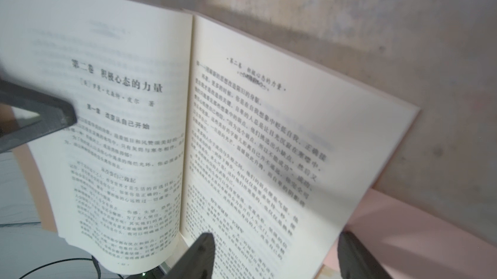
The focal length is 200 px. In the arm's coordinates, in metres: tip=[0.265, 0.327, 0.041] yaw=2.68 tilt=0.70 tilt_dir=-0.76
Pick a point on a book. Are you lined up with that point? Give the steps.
Book: at (222, 137)
Going straight down, the gripper lands at: (299, 208)
Error right in the picture ≈ -0.059 m
Error up in the picture ≈ 0.026 m
Picture right, in the arm's axes = (cos(yaw), sin(yaw)) = (cos(2.68), sin(2.68)) = (-0.895, 0.445)
Picture up, in the arm's axes = (-sin(yaw), cos(yaw)) = (-0.445, -0.895)
Move = error right × picture right + error up × picture up = -0.059 × (-0.895, 0.445) + 0.026 × (-0.445, -0.895) = (0.041, -0.050) m
Goal = tip + move = (0.265, 0.327) + (0.041, -0.050) = (0.306, 0.277) m
Distance to move = √(0.041² + (-0.050)²) = 0.065 m
Lined up (within 0.02 m)? 0.065 ≥ 0.02, so no
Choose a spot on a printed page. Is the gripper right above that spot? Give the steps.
Printed page: at (93, 48)
Going straight down, the gripper lands at: (299, 208)
Error right in the picture ≈ -0.113 m
Error up in the picture ≈ 0.079 m
Picture right, in the arm's axes = (cos(yaw), sin(yaw)) = (cos(2.68), sin(2.68)) = (-0.895, 0.445)
Picture up, in the arm's axes = (-sin(yaw), cos(yaw)) = (-0.445, -0.895)
Move = error right × picture right + error up × picture up = -0.113 × (-0.895, 0.445) + 0.079 × (-0.445, -0.895) = (0.066, -0.121) m
Goal = tip + move = (0.265, 0.327) + (0.066, -0.121) = (0.331, 0.206) m
Distance to move = √(0.066² + (-0.121)²) = 0.138 m
Lined up (within 0.02 m)? 0.138 ≥ 0.02, so no
